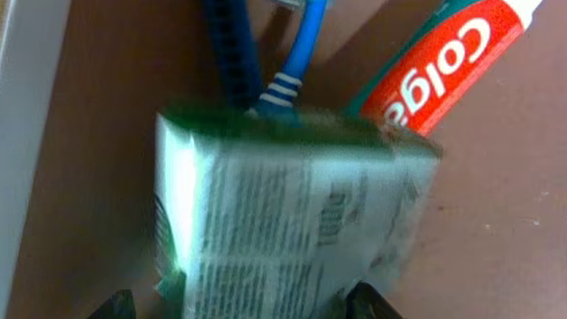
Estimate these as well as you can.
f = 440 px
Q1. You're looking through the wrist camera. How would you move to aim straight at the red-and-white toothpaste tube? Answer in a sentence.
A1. The end effector points straight at the red-and-white toothpaste tube after shifting 63 millimetres to the right and 57 millimetres up.

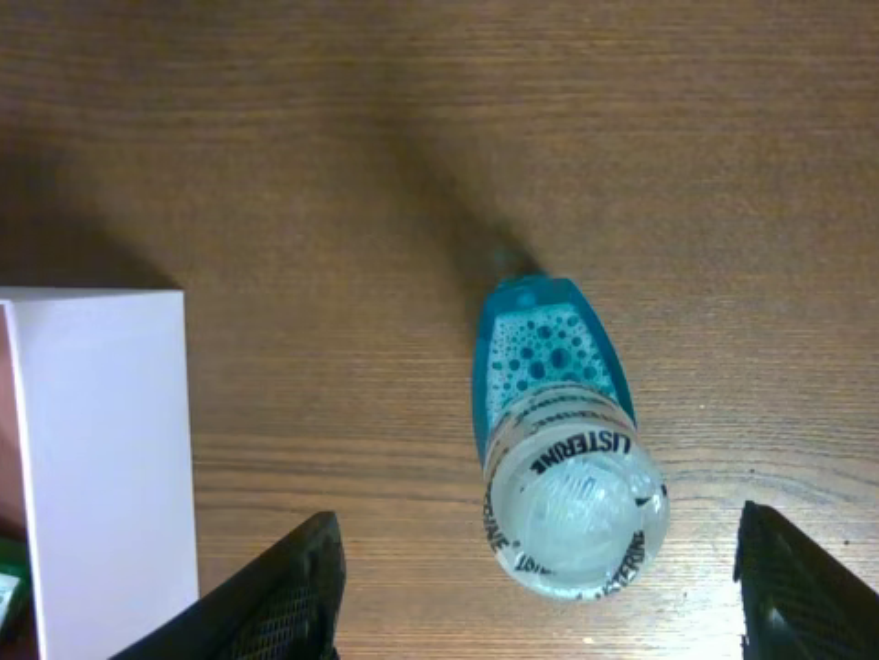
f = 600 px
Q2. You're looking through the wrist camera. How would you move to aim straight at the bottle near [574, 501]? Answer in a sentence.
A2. The end effector points straight at the bottle near [574, 501] after shifting 9 millimetres to the right and 5 millimetres up.

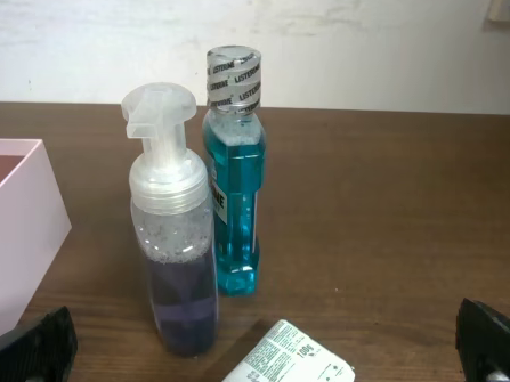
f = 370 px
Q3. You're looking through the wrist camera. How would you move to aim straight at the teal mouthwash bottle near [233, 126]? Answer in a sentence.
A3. The end effector points straight at the teal mouthwash bottle near [233, 126] after shifting 11 millimetres to the left and 17 millimetres up.

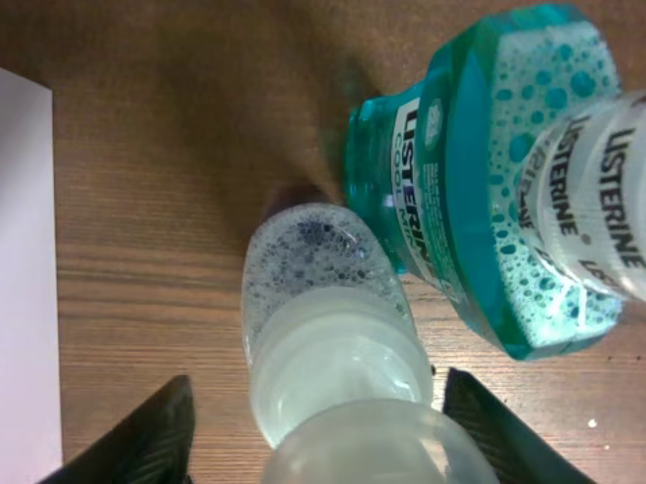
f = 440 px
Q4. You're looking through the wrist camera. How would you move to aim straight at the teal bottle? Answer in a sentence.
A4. The end effector points straight at the teal bottle after shifting 31 millimetres to the right and 52 millimetres up.

